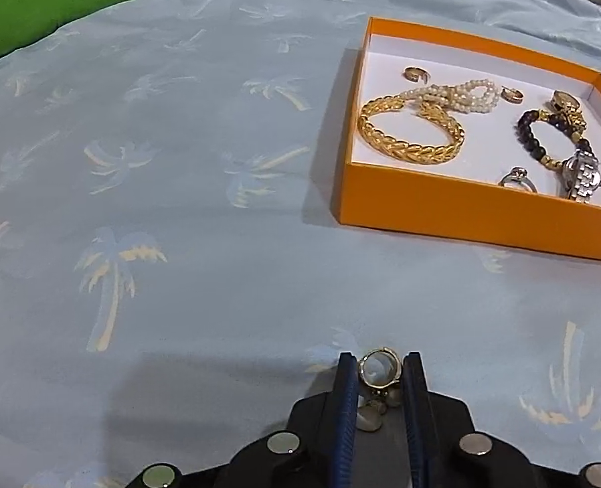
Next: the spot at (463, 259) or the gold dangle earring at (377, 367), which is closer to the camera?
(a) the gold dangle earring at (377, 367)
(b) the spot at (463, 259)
a
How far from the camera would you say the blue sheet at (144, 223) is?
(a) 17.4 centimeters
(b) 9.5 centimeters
a
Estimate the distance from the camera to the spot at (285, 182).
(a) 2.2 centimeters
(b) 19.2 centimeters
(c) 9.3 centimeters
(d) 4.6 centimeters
b
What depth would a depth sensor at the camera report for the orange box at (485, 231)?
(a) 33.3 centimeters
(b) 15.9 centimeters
b
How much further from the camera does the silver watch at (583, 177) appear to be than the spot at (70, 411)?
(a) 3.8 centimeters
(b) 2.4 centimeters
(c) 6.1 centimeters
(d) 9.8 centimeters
c
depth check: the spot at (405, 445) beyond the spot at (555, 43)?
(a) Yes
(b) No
b
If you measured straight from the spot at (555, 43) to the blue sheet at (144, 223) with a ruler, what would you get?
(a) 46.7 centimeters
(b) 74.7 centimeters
a
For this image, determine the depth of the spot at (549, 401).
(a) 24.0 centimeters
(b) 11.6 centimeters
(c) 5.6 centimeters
b
